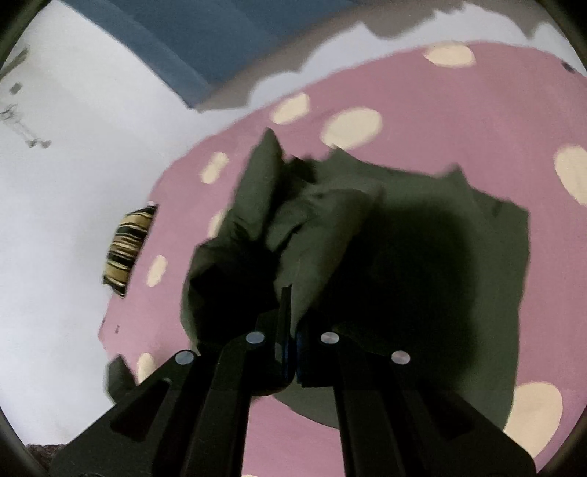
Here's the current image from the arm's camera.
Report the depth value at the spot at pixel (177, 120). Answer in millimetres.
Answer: Approx. 866 millimetres
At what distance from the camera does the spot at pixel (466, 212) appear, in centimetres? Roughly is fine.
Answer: Approx. 16 centimetres
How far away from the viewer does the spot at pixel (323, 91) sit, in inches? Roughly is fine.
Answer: Approx. 16 inches
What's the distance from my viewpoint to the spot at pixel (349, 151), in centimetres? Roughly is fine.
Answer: Approx. 32 centimetres
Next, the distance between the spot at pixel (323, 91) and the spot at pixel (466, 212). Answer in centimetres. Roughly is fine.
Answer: Approx. 40 centimetres
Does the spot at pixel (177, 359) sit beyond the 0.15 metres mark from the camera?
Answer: No
